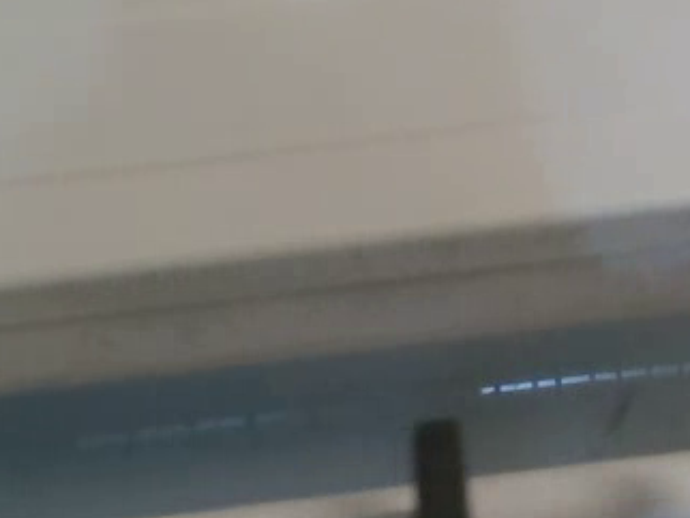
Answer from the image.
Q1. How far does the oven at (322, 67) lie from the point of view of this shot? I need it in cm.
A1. 25.2 cm

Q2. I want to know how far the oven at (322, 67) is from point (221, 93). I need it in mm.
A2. 20 mm

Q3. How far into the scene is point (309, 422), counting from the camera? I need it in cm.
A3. 51.7 cm

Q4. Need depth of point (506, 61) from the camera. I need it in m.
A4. 0.251 m

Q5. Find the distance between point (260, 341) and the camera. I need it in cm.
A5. 26.1 cm

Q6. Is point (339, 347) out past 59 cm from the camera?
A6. no

